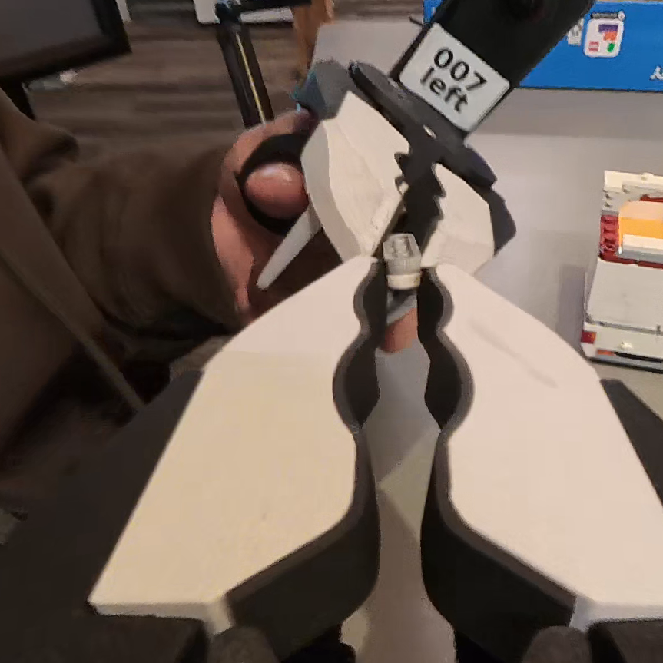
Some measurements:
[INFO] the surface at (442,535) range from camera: 2.9 inches
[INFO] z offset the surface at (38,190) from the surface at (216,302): 2.6 inches
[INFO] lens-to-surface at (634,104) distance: 19.9 inches
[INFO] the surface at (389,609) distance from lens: 8.2 inches
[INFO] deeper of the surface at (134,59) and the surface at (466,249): the surface at (134,59)
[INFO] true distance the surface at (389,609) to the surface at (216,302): 6.3 inches
